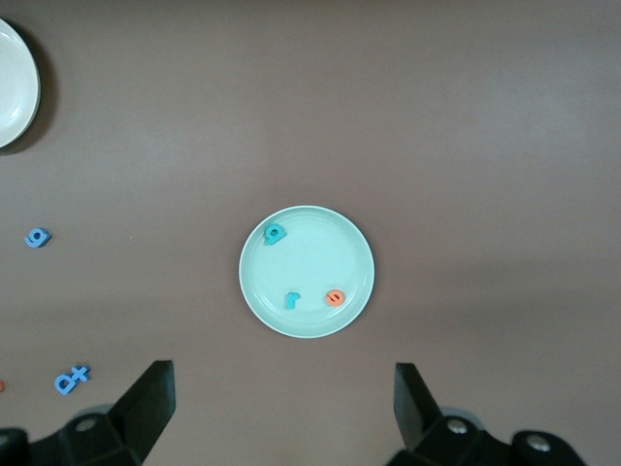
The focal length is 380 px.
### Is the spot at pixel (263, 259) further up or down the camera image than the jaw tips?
Up.

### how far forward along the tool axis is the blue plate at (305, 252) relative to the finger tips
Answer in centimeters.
Roughly 40.6 centimeters.

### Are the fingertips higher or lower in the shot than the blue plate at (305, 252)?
Lower.

